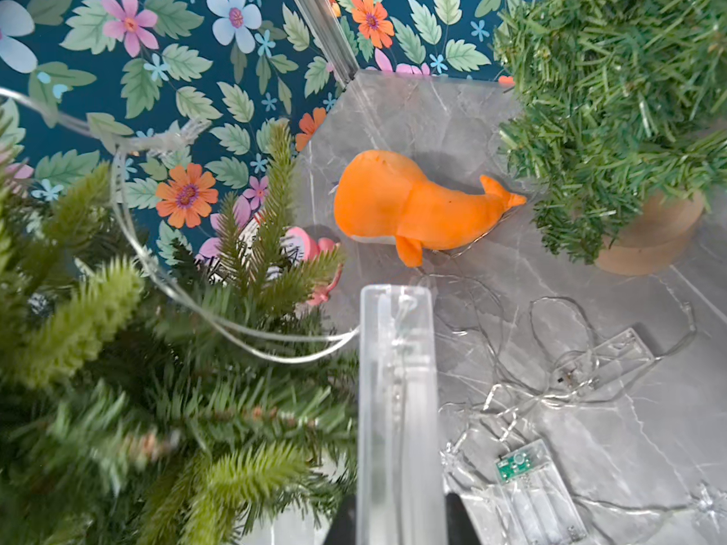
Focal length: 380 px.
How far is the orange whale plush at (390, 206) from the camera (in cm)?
45.7
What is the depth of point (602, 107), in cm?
19.3
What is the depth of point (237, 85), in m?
0.63
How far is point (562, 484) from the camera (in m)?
0.33
